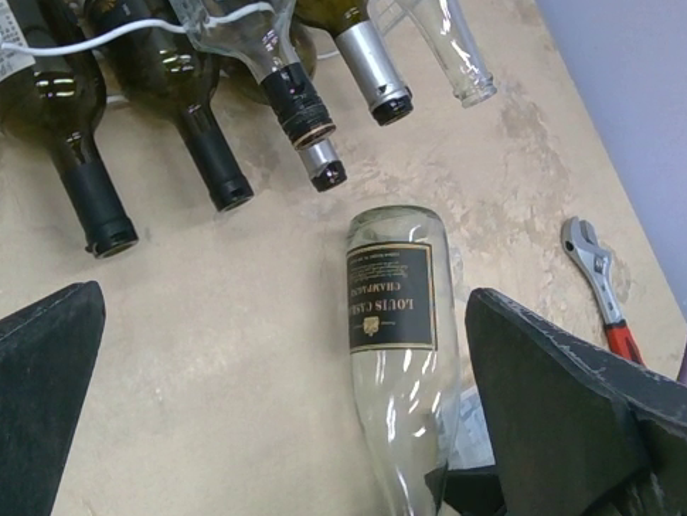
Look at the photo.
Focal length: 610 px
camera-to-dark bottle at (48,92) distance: 0.37m.
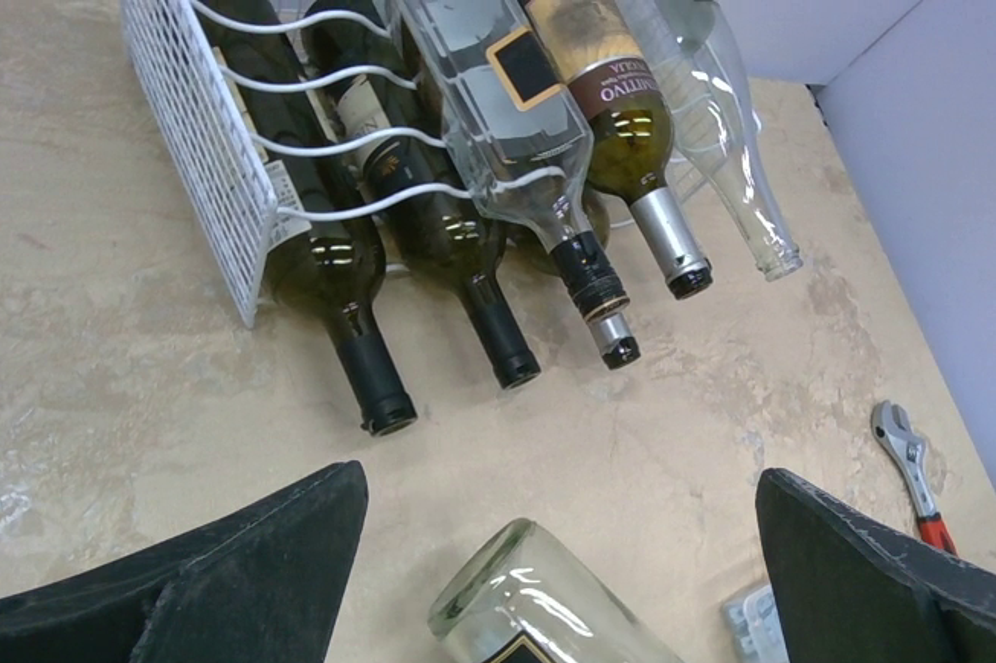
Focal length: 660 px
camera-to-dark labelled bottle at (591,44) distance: 0.40m.
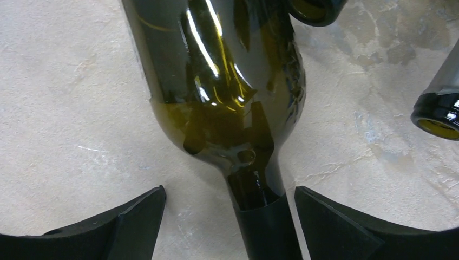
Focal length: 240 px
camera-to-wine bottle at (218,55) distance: 0.09m.
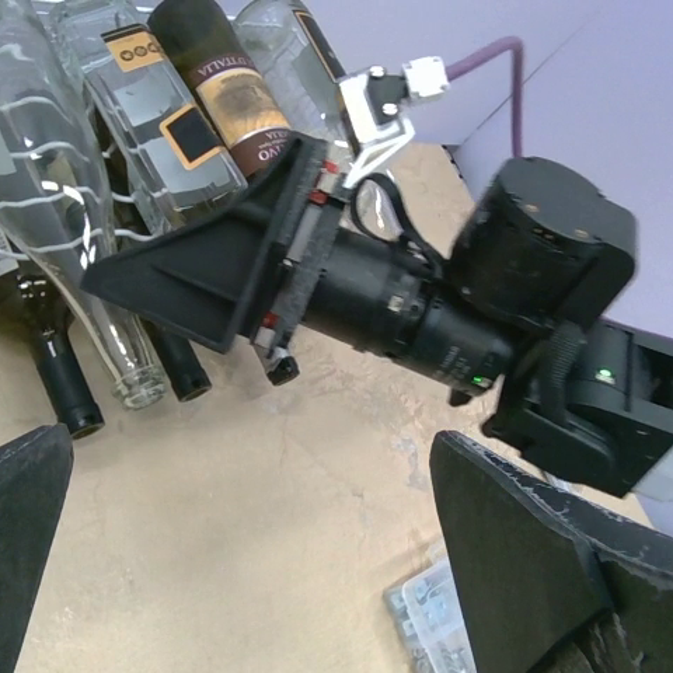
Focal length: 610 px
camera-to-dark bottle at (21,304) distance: 0.42m.
